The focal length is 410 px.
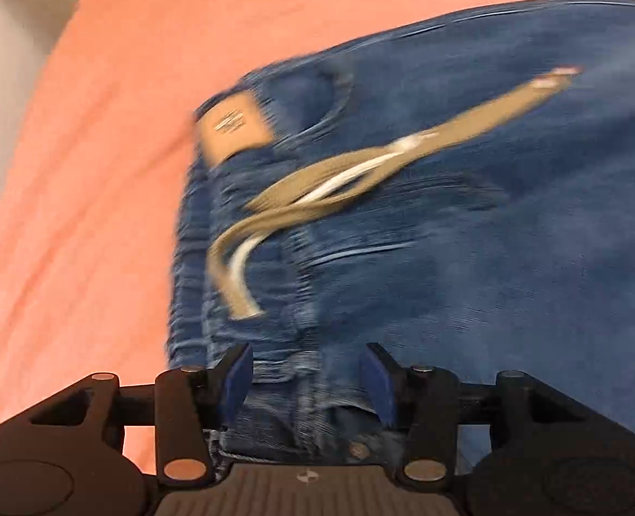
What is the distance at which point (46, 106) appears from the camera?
1.314ft

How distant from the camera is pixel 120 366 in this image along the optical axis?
0.754 feet

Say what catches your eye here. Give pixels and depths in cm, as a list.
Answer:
- orange cotton bed sheet (97, 162): 32.3 cm

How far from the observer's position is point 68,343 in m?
0.243

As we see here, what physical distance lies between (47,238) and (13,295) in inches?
2.25

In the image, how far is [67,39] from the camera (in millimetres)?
494

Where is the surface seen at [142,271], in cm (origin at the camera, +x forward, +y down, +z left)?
(25.8, 0.9, 11.9)

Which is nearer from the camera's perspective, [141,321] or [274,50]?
[141,321]

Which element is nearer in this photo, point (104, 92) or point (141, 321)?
point (141, 321)

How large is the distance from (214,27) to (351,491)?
17.99 inches

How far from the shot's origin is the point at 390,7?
0.345 m

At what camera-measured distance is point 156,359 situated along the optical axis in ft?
0.747

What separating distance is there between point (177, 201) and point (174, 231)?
2.7cm

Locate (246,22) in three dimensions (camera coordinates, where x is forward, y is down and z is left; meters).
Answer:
(0.378, -0.251, 0.075)

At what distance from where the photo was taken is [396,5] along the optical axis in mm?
346

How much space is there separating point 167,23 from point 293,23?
0.181m

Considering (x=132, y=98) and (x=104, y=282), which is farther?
(x=132, y=98)

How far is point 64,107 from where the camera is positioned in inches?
15.09
